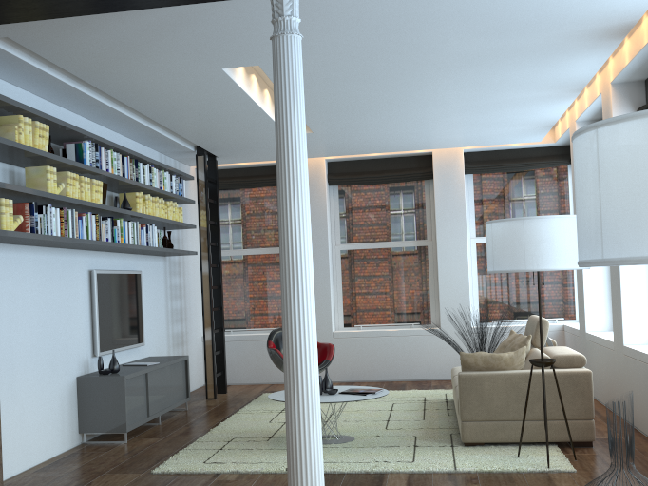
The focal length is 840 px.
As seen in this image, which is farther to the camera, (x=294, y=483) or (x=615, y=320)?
(x=615, y=320)

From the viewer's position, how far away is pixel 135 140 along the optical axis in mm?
9202

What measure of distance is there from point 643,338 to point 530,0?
3.62 m

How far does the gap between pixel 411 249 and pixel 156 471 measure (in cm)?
618

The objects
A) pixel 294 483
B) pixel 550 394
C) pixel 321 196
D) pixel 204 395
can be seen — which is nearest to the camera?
pixel 294 483

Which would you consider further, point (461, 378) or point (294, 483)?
point (461, 378)

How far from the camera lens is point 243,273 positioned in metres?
11.8

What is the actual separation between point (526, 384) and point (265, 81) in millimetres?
3734

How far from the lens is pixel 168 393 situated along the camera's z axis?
8.54 m

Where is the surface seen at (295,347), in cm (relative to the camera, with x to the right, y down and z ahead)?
(-14, 52, 419)

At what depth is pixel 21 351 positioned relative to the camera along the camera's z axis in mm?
6373

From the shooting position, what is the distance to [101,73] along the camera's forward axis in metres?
6.34

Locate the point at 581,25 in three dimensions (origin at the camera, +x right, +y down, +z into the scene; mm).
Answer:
(1721, -1459, 5824)

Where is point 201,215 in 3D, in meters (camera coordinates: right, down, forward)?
(-1.47, -0.33, 10.11)

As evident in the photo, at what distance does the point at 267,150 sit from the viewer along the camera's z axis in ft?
34.1

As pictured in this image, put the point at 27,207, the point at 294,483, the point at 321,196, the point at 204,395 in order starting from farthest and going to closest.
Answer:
1. the point at 321,196
2. the point at 204,395
3. the point at 27,207
4. the point at 294,483

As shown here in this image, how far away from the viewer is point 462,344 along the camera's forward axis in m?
11.1

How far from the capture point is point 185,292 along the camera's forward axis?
35.6 feet

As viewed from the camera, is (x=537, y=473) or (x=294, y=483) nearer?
(x=294, y=483)

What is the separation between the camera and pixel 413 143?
10.4m

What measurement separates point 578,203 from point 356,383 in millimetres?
8939

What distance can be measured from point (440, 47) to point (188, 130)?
349 centimetres

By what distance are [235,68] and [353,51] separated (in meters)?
1.17
